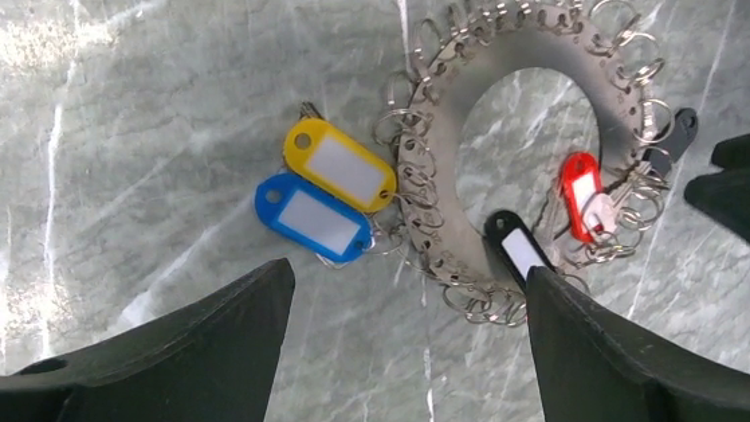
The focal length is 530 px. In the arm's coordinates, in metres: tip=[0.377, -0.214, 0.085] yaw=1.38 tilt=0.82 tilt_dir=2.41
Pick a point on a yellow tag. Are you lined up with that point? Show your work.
Yellow tag: pixel (319, 152)
Going straight down, the gripper lands at: (330, 223)
Gap right in the picture ≈ -0.004 m
Gap up in the picture ≈ 0.029 m
Picture right, in the arm's axes = (cos(yaw), sin(yaw)) = (cos(1.38), sin(1.38)) = (0.190, 0.982)
Picture up, in the arm's axes = (-sin(yaw), cos(yaw)) = (-0.982, 0.190)
Move = gap right · picture right + gap up · picture up = -0.004 · (0.190, 0.982) + 0.029 · (-0.982, 0.190) = (-0.029, 0.002) m
Goal = tip + move = (0.377, -0.214) + (-0.029, 0.002) = (0.348, -0.212) m
Length of the move = √((-0.029)² + 0.002²) = 0.029 m
Lined up (within 0.02 m)? 0.029 ≥ 0.02, so no
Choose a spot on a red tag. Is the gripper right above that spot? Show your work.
Red tag: pixel (580, 172)
Going straight down, the gripper lands at: (330, 223)
Gap right in the picture ≈ 0.129 m
Gap up in the picture ≈ 0.014 m
Picture right, in the arm's axes = (cos(yaw), sin(yaw)) = (cos(1.38), sin(1.38)) = (0.190, 0.982)
Picture up, in the arm's axes = (-sin(yaw), cos(yaw)) = (-0.982, 0.190)
Move = gap right · picture right + gap up · picture up = 0.129 · (0.190, 0.982) + 0.014 · (-0.982, 0.190) = (0.011, 0.129) m
Goal = tip + move = (0.377, -0.214) + (0.011, 0.129) = (0.388, -0.085) m
Length of the move = √(0.011² + 0.129²) = 0.129 m
Lined up (within 0.02 m)? 0.129 ≥ 0.02, so no
